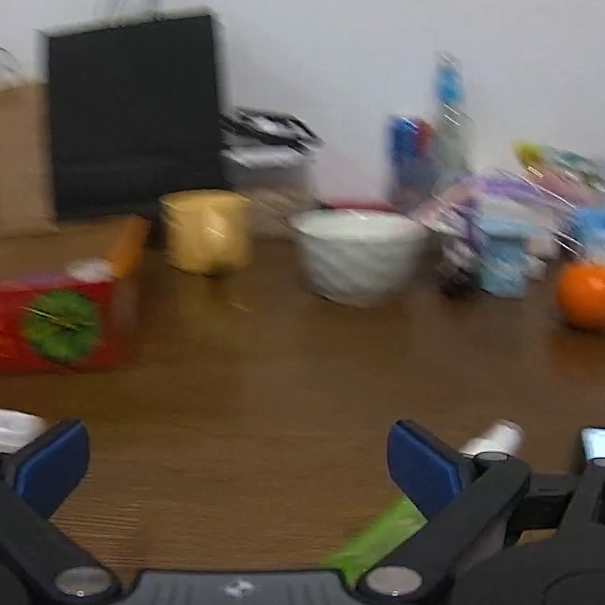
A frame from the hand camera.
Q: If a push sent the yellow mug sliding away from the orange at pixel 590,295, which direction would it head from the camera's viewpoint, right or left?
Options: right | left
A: left
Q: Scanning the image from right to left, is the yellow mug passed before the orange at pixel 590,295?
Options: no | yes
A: no
